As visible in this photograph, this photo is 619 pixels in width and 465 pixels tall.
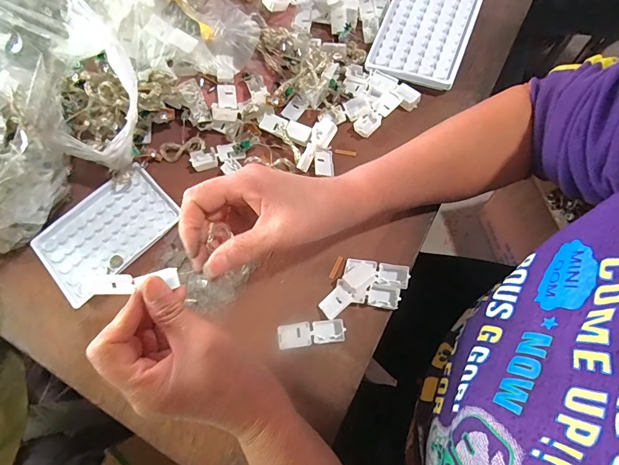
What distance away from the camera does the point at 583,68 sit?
0.953 feet

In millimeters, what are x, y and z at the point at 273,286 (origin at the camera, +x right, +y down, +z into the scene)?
(-33, 49, 338)

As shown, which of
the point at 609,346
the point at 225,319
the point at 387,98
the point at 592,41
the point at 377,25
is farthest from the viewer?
the point at 592,41

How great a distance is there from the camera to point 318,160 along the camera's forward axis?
1.217ft

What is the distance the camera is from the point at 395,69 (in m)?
0.40

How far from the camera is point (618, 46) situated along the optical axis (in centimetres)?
87.3

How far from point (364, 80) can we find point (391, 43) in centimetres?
5.3

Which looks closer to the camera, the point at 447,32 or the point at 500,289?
the point at 500,289

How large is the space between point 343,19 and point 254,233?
1.052 ft

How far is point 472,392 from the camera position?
24.4 cm

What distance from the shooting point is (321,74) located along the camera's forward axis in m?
0.40

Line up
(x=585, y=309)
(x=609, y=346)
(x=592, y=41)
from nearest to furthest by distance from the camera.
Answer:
1. (x=609, y=346)
2. (x=585, y=309)
3. (x=592, y=41)

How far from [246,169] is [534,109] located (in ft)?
0.81

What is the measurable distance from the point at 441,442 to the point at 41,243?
0.41 metres

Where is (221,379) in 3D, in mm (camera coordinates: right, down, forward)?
(-53, 89, 224)

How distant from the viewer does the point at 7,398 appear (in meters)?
0.42

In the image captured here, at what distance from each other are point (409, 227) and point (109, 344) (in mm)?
257

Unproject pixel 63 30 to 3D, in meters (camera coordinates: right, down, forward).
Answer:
(-0.240, -0.196, 0.361)

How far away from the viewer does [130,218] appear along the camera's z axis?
0.38 metres

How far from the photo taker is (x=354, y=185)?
0.27 meters

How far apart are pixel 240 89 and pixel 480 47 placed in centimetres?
27.1

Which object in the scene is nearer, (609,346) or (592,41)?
(609,346)
